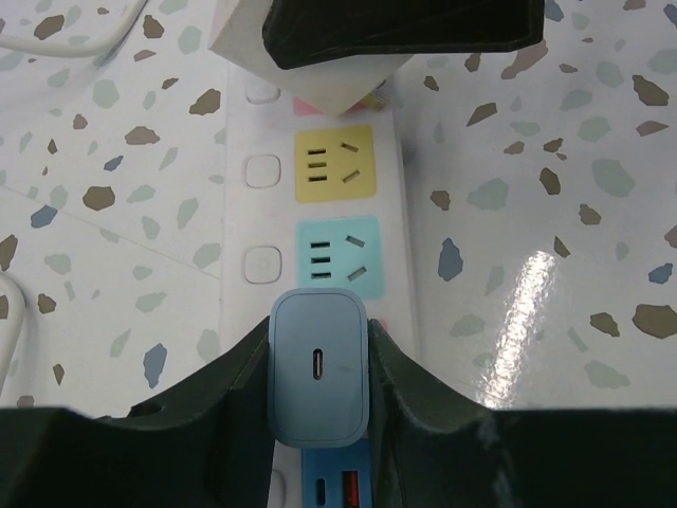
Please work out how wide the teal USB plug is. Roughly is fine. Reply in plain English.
About 3 cm.
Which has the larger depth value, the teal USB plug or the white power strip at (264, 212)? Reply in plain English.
The farther one is the white power strip.
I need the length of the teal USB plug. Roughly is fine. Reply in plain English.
It's about 4 cm long.
